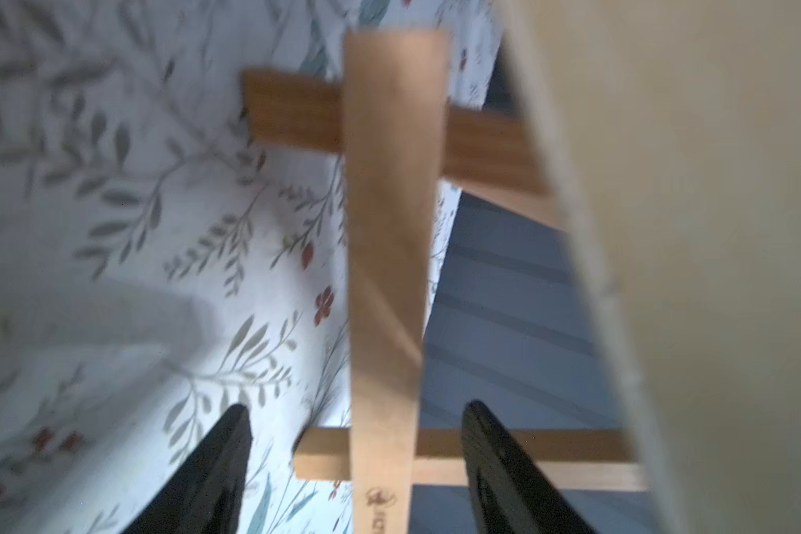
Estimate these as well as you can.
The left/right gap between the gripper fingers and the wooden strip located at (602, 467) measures 9 cm to the right.
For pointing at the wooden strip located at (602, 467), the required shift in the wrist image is down.
